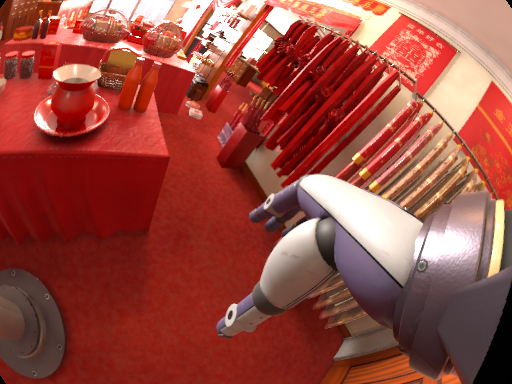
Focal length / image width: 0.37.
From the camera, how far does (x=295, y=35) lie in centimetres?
120.4

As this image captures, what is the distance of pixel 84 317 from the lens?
0.497 metres

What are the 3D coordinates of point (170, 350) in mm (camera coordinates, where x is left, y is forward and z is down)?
(441, 667, 817)

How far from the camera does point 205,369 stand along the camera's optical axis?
0.682 meters

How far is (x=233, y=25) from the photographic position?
2147mm

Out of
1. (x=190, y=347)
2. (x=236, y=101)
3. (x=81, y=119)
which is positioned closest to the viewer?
(x=81, y=119)

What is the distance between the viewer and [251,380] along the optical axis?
2.436 feet

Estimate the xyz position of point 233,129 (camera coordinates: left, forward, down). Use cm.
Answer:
(27.6, 223.3, -76.6)

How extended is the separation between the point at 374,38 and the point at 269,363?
2.723 metres

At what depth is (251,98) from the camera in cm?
509.1

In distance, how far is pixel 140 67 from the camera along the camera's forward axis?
592mm

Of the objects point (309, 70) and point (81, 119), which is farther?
point (309, 70)

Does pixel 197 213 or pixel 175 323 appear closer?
pixel 175 323

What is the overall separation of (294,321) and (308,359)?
14.25 inches

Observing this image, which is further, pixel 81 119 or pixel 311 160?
pixel 311 160

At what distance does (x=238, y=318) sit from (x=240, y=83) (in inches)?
256.80

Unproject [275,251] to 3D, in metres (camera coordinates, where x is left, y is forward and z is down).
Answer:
(-0.010, 0.091, 0.030)

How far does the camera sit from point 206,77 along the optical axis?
2.794m

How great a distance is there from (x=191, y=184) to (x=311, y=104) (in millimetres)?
1170

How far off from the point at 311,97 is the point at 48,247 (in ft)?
6.289

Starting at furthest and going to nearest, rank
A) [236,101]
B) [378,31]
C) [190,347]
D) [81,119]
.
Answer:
[236,101] → [378,31] → [190,347] → [81,119]

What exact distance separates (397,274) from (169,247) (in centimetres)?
124.4

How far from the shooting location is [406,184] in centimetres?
74.3
